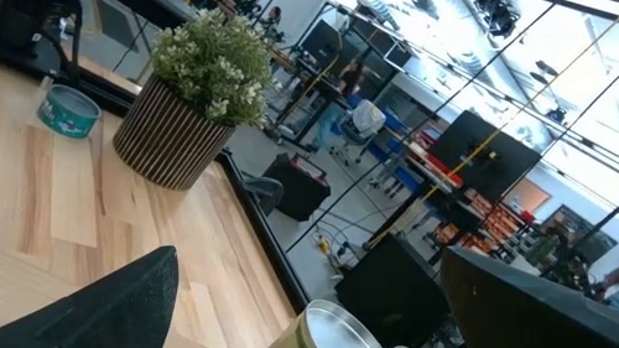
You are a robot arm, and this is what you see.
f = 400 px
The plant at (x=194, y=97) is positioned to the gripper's left.
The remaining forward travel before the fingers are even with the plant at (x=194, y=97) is 15.5 in.
